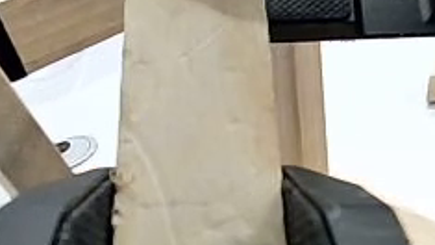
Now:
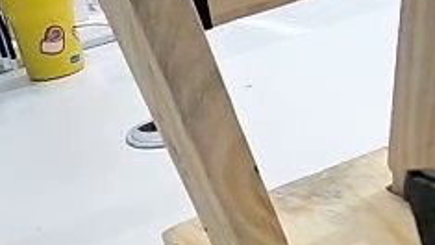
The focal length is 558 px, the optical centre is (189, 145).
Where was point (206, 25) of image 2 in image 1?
[19, 73]
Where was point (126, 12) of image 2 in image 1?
out of view
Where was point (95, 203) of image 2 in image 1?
out of view
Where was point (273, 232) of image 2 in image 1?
out of view
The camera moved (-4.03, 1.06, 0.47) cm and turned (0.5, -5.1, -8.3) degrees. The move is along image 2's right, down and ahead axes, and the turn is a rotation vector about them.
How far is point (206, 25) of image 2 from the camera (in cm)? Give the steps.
Same point in image 1: (19, 73)
Lens distortion: small
With the camera's turn undone = (19, 73) rotated by (-0.5, 5.1, 8.3) degrees = (83, 60)
Parallax in x = 83 - 206 = -123 px
Pixels from centre = 83 - 189 = -106 px
Depth = (focal length · move right - pixels from centre · move ahead) / parallax = (558 · (-4.03) - (-106) · 0.47) / (-123) = (-2248.74 - (-49.82)) / (-123) = -2198.92 / (-123) = 17.9 cm
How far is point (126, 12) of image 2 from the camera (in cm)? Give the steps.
Same point in image 1: out of view, so can't triangulate
Estimated depth ≈ 16.2 cm
